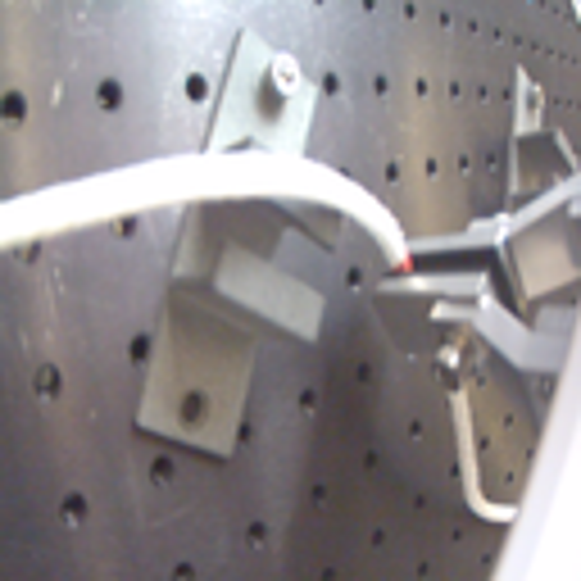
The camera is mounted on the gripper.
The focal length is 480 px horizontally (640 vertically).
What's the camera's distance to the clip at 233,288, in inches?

Approximately 3.8 in

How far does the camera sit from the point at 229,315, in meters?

Approximately 0.118 m

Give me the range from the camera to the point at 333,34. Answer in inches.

Approximately 5.9 in

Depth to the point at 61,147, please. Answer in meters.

Approximately 0.101 m

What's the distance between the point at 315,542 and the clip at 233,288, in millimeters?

Approximately 81 mm

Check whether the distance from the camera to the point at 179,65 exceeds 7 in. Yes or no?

No

